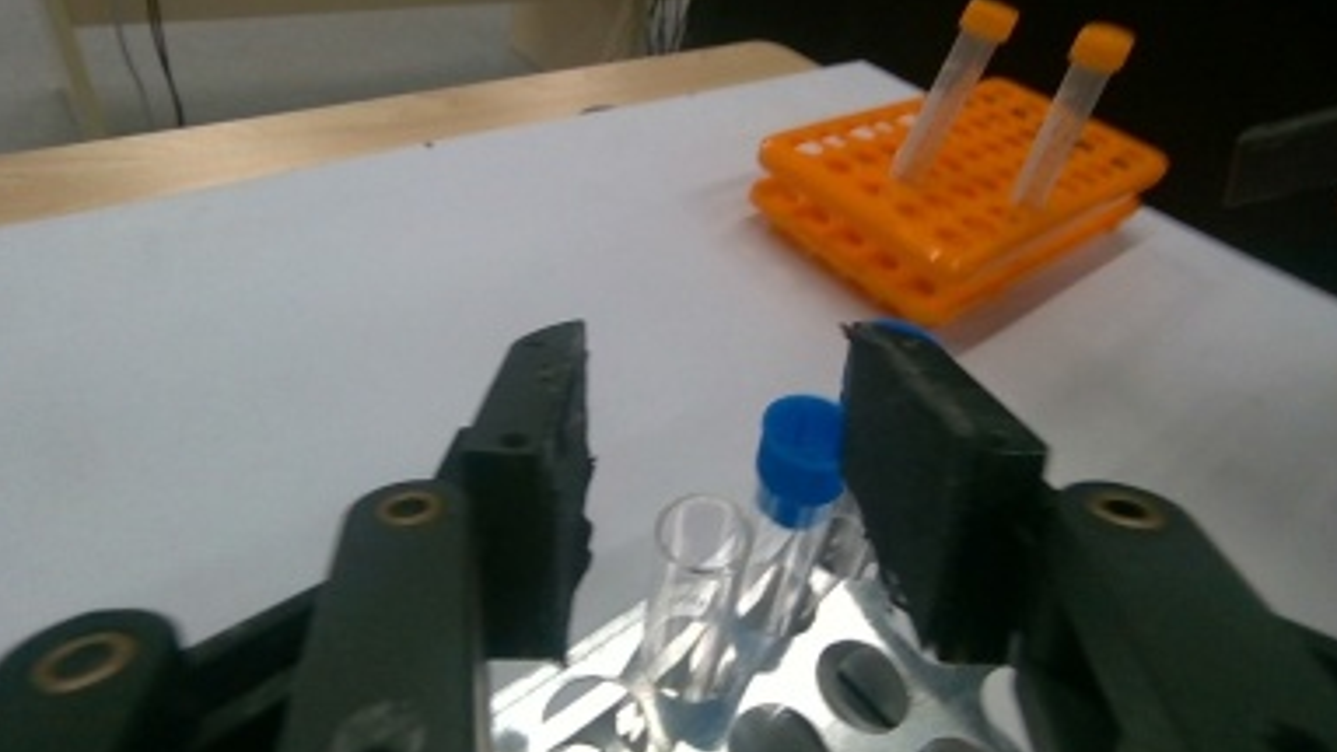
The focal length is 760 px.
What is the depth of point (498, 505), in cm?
7.8
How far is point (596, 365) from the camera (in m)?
0.311
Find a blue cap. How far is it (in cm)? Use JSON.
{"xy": [796, 463], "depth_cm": 10.2}
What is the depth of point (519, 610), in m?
0.081
